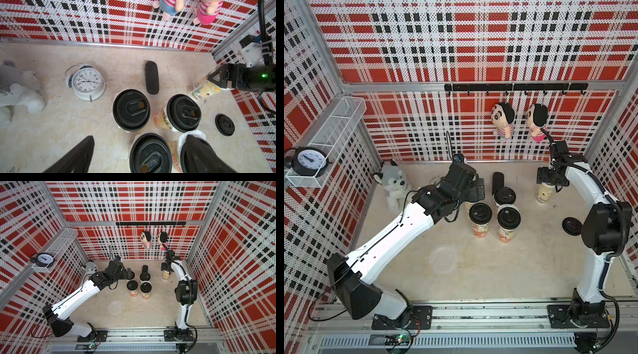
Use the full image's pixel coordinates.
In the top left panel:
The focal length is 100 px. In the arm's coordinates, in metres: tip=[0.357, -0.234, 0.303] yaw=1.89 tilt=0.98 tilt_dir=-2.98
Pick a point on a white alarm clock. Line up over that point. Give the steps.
White alarm clock: pixel (88, 83)
Going straight down, the gripper lands at: (121, 140)
Offset right in the picture ≈ -0.140 m
Offset up in the picture ≈ 0.177 m
Picture right, in the arm's axes = (cos(yaw), sin(yaw)) = (cos(1.89), sin(1.89)) = (-0.314, 0.949)
Picture up, in the arm's axes = (-sin(yaw), cos(yaw)) = (-0.949, -0.314)
Move = offset right × picture right + offset up × picture up = -0.140 × (-0.314, 0.949) + 0.177 × (-0.949, -0.314) = (-0.124, -0.188) m
Goal = tip + move = (0.357, -0.234) + (-0.124, -0.188) = (0.233, -0.422) m
Length of the move = √((-0.124)² + (-0.188)²) = 0.225 m
Lined up to begin with (within 0.02 m)? 0.225 ≥ 0.02, so no
